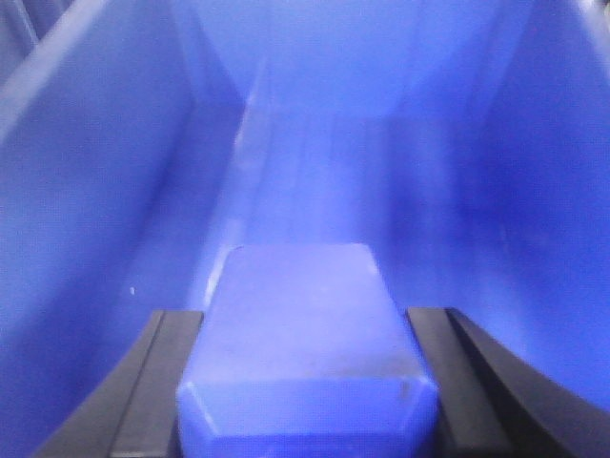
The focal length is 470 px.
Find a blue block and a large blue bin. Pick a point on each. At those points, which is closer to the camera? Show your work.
Blue block: at (303, 367), depth ≈ 7.7 cm
Large blue bin: at (433, 133), depth ≈ 49.7 cm
Compare the depths: 7.7 < 49.7
Answer: blue block
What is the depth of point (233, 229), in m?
0.413
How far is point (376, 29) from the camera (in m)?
0.453
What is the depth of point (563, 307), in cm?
30.8
